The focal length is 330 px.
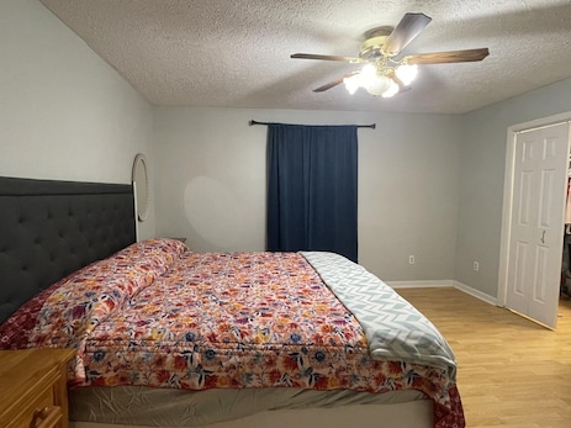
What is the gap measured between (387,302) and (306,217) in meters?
2.50

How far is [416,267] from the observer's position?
4.55 metres

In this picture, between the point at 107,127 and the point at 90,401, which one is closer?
the point at 90,401

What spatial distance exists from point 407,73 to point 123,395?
7.55 feet

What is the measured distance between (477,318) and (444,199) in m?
1.67

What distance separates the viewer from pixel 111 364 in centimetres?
132

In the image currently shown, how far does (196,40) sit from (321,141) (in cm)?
225

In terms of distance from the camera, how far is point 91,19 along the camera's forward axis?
196 cm

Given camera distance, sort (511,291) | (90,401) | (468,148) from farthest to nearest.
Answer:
(468,148) → (511,291) → (90,401)

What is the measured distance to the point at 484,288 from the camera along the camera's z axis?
409cm

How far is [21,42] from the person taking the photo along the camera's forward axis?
5.34ft

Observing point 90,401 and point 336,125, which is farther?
point 336,125

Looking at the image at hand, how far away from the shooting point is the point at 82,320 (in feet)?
4.53

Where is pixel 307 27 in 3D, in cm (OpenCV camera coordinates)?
(14, -116, 209)

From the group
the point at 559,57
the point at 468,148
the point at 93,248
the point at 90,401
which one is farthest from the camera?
the point at 468,148

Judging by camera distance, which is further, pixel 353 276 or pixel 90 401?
pixel 353 276

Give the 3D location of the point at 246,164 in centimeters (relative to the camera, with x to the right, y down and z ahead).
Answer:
(-50, -61, 414)

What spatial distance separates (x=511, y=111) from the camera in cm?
370

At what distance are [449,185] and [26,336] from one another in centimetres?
464

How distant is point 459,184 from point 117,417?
4.56 m

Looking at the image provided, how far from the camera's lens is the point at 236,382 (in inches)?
53.7

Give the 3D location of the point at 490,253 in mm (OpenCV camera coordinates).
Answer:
(2403, 466, 4000)

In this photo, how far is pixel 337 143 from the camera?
4.25 metres
